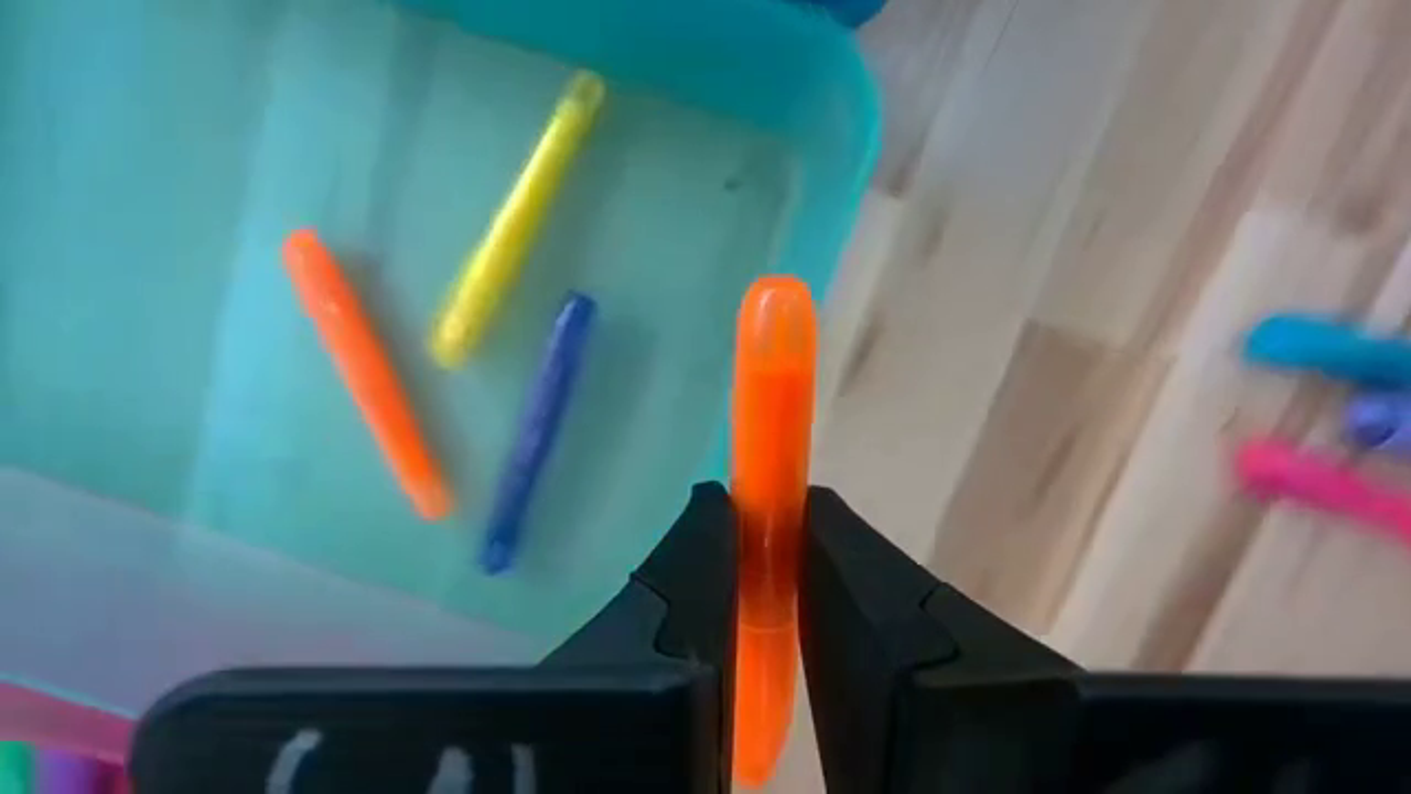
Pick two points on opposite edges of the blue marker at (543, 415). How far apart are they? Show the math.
Actual size ≈ 8.6 cm
Opposite edges: (489, 573), (585, 294)
Apparent size = sqrt((585 - 489)^2 + (573 - 294)^2) = 295 px
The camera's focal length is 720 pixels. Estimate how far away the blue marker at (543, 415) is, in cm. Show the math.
Distance from the camera = focal length * actual size / apparent size = 720 * 8.6 / 295 = 21.0 cm
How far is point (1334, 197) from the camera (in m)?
0.19
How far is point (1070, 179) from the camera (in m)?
0.19
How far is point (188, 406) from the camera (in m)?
0.21
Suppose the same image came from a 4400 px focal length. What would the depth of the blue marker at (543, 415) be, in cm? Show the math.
Distance from the camera = focal length * actual size / apparent size = 4400 * 8.6 / 295 = 128.3 cm
